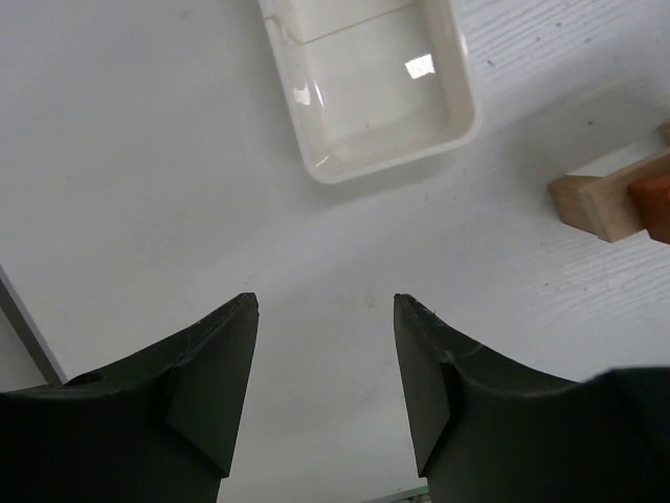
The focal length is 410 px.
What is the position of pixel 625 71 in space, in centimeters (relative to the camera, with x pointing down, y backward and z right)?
(-11.3, -24.8, 17.6)

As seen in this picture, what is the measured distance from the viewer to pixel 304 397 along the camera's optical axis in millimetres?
331

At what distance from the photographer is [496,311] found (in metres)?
0.292

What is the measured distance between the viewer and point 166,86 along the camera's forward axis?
0.293 meters

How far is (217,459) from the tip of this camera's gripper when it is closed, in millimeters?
62

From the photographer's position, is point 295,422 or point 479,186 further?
point 295,422

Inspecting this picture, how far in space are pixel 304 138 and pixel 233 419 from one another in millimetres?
157

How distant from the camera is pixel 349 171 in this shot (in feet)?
0.759

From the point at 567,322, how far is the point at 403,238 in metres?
0.129

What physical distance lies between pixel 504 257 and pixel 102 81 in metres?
0.318

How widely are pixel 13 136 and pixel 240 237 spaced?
0.201 meters

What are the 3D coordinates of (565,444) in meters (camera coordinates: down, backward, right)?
(0.020, -0.043, 0.024)

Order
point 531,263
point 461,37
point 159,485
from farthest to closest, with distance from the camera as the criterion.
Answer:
point 531,263
point 461,37
point 159,485

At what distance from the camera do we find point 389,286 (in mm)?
300

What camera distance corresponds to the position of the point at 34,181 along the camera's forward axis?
327mm

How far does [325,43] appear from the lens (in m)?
0.269

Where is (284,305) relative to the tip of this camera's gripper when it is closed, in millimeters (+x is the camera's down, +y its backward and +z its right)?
(21, -167, -36)

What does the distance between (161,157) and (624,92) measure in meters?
0.315

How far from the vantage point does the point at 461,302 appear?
29.4cm

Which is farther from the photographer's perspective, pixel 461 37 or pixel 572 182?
pixel 572 182

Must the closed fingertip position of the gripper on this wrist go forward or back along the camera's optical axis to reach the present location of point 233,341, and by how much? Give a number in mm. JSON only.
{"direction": "back", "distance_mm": 28}

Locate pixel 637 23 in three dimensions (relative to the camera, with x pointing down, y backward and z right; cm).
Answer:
(-13.9, -24.2, 17.8)

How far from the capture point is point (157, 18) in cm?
28.4

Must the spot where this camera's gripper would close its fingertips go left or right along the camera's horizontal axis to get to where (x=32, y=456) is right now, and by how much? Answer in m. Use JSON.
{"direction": "left", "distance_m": 0.030}

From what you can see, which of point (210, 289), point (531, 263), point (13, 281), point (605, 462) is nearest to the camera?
point (605, 462)

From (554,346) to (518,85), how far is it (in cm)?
18.0

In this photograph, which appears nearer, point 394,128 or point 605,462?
point 605,462
